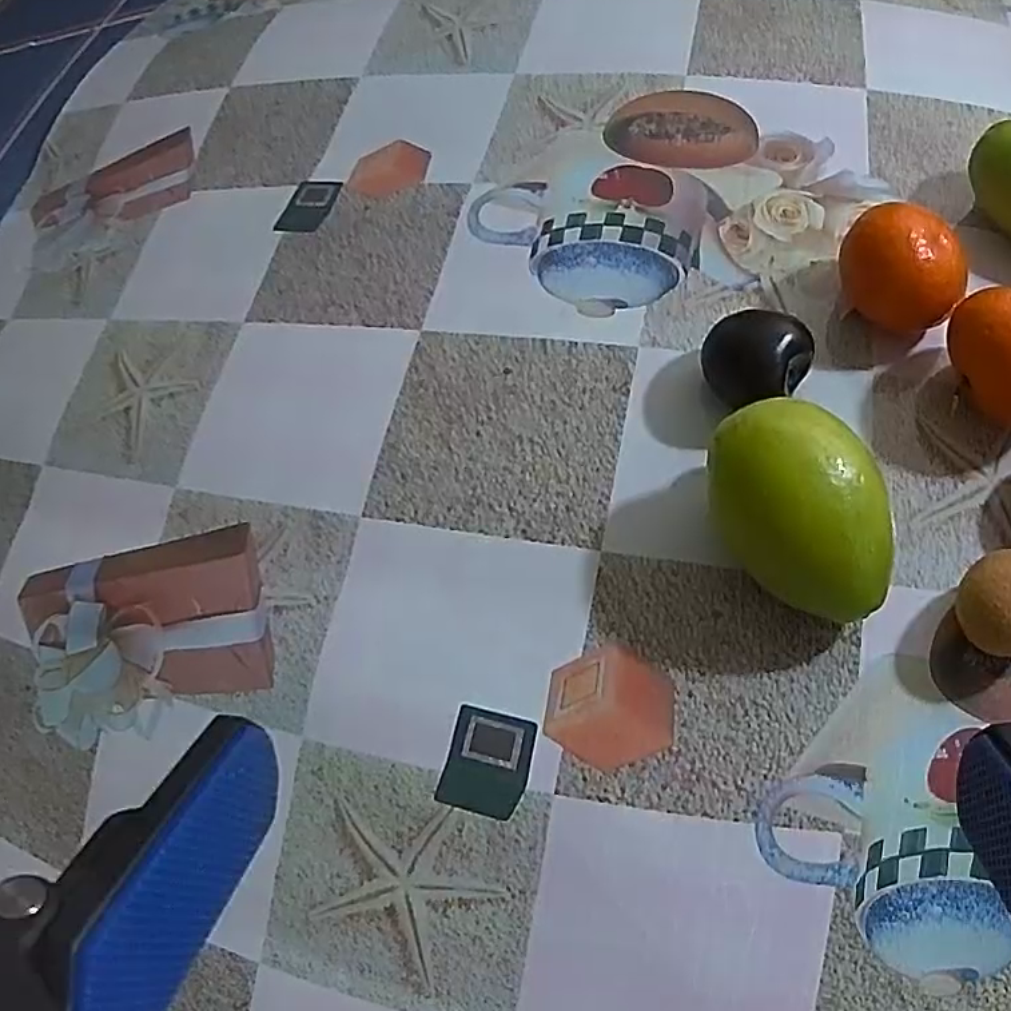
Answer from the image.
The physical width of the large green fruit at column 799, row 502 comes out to 3.8cm.
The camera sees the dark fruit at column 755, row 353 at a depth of 20.0cm.
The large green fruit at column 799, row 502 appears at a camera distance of 16.9cm.
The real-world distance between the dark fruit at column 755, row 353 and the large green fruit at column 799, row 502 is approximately 4.8cm.
